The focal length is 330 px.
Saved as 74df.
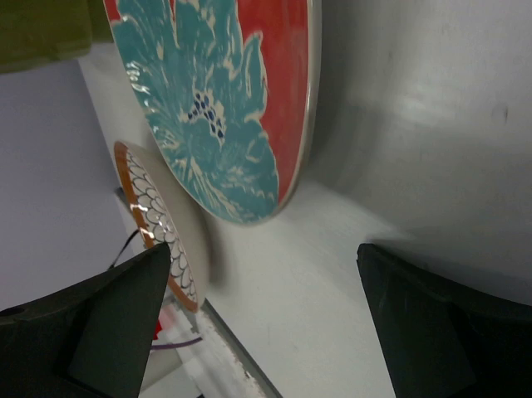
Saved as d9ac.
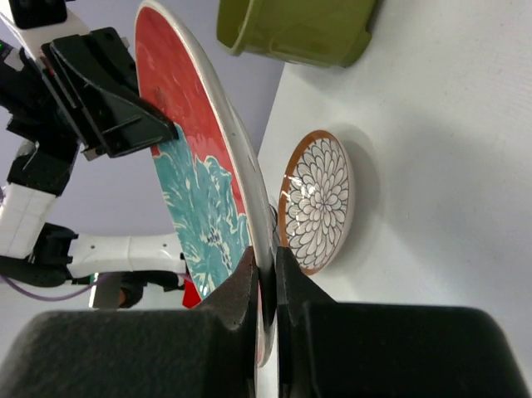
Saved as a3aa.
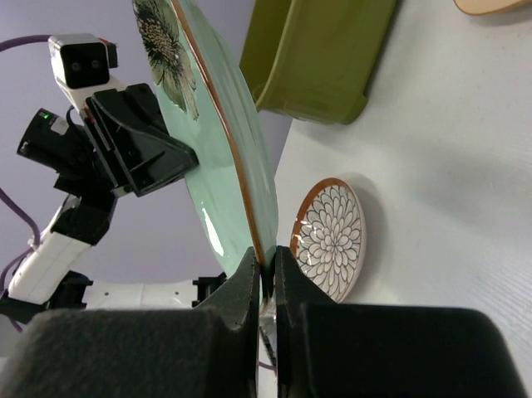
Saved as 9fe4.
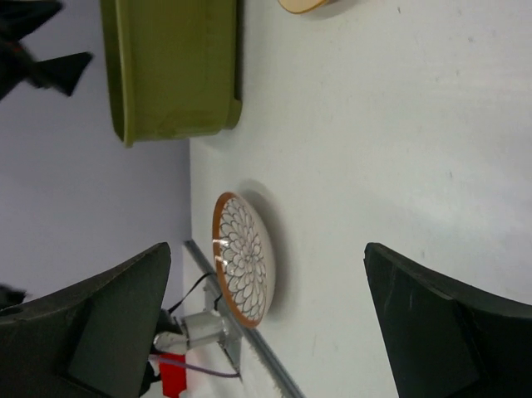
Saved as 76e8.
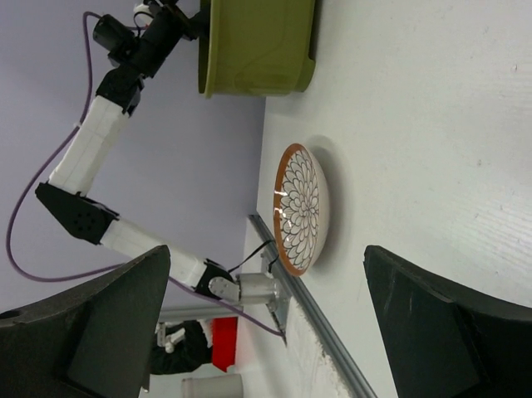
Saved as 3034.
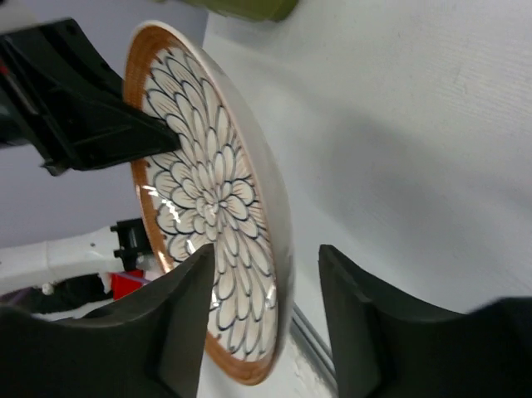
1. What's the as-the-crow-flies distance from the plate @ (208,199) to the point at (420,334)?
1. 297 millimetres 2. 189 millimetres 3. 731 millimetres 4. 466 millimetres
2. 189 millimetres
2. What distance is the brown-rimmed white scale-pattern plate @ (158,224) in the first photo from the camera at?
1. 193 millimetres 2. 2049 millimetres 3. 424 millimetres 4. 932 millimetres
3. 424 millimetres
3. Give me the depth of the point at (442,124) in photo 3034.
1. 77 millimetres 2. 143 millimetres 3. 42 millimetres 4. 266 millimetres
4. 266 millimetres
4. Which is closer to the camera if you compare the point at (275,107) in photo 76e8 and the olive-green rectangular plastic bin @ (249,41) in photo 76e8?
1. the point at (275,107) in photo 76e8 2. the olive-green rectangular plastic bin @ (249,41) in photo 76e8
2. the olive-green rectangular plastic bin @ (249,41) in photo 76e8
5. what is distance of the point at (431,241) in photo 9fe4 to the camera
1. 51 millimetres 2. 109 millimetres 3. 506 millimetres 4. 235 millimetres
4. 235 millimetres
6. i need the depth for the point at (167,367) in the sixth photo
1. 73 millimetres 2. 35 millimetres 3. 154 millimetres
1. 73 millimetres
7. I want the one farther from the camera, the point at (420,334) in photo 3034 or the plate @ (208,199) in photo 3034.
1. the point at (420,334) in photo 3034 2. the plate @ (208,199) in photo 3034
2. the plate @ (208,199) in photo 3034
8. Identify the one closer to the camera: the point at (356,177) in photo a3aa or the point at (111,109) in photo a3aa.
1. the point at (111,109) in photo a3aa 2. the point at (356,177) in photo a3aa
1. the point at (111,109) in photo a3aa
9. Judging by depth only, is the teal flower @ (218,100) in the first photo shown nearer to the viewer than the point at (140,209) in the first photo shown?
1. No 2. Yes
2. Yes
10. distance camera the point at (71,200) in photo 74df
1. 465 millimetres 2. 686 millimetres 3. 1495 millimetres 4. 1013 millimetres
2. 686 millimetres
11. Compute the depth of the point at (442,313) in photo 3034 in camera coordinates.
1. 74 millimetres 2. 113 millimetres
1. 74 millimetres
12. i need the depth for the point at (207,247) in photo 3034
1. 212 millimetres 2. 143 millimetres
2. 143 millimetres
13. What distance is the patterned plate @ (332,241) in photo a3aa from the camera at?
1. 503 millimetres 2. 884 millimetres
1. 503 millimetres
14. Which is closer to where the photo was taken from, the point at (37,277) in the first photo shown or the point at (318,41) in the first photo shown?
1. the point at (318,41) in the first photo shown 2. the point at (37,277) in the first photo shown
1. the point at (318,41) in the first photo shown
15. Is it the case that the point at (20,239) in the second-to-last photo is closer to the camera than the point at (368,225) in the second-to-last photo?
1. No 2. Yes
1. No
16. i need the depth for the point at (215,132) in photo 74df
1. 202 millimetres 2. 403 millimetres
1. 202 millimetres
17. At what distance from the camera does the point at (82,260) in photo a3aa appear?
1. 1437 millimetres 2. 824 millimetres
2. 824 millimetres
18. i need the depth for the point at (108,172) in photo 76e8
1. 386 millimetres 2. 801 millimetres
2. 801 millimetres
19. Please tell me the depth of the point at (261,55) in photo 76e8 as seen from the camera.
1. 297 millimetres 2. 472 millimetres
2. 472 millimetres
